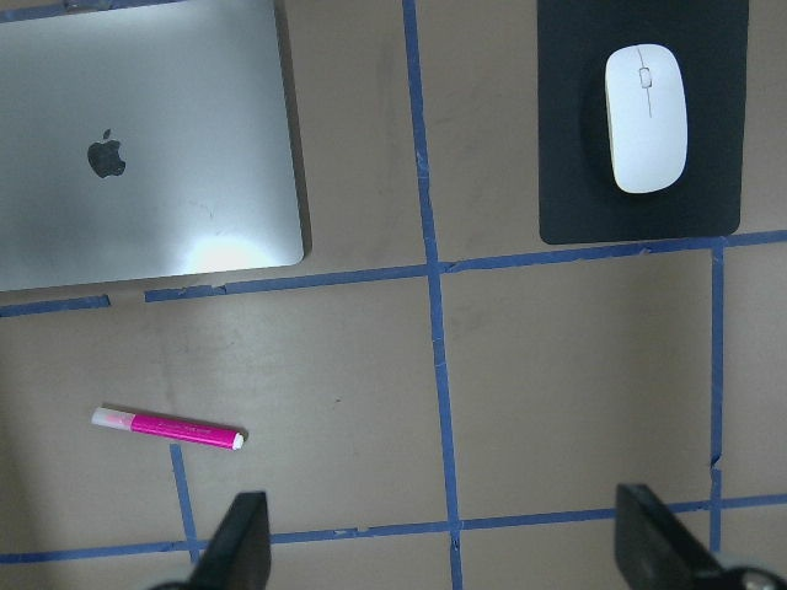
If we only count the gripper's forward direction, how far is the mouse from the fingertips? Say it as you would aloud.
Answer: twenty-nine centimetres
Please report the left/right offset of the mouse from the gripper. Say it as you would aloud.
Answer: right by eighteen centimetres
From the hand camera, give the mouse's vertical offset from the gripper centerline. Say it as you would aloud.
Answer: up by twenty centimetres
